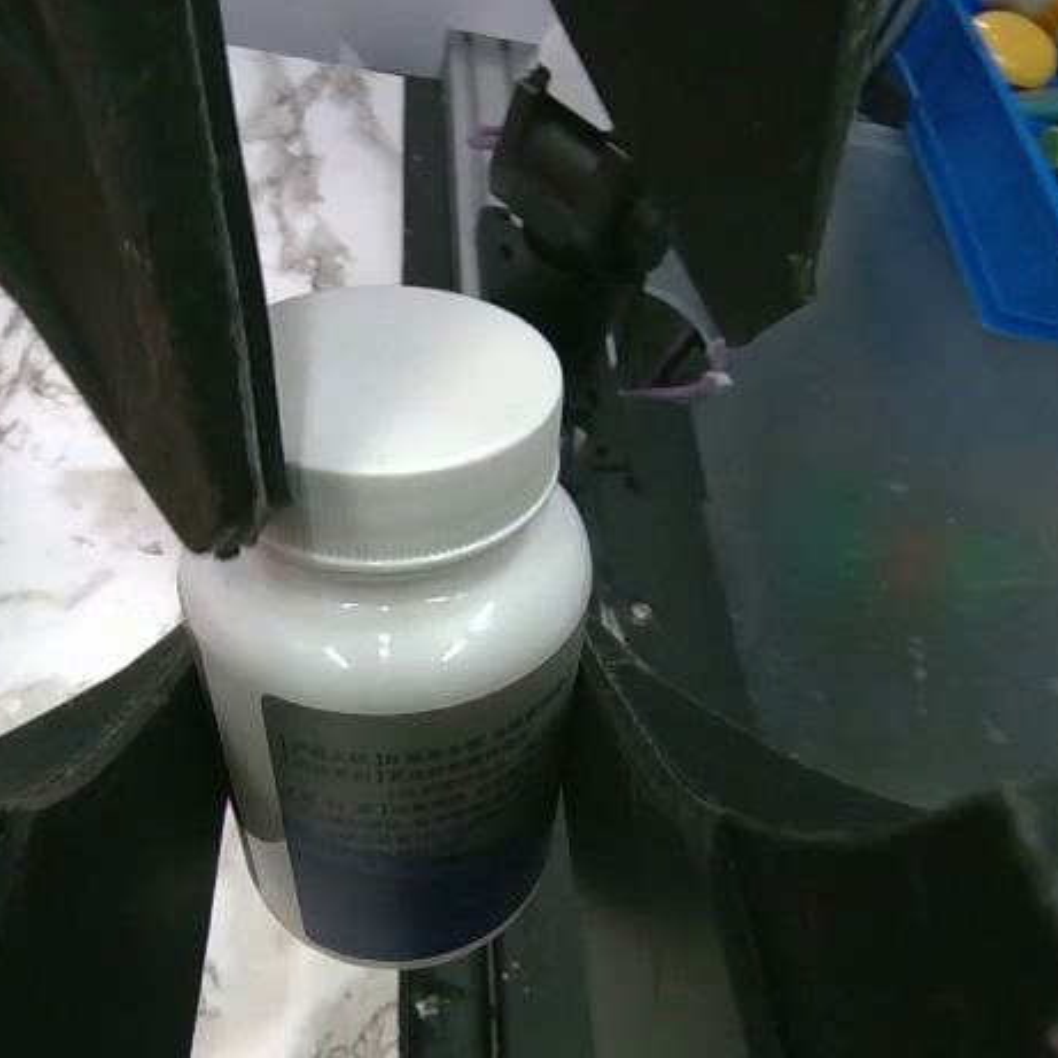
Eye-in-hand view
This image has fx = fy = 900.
narrower than 8 centimetres, the white bottle at column 411, row 712? Return a boolean. true
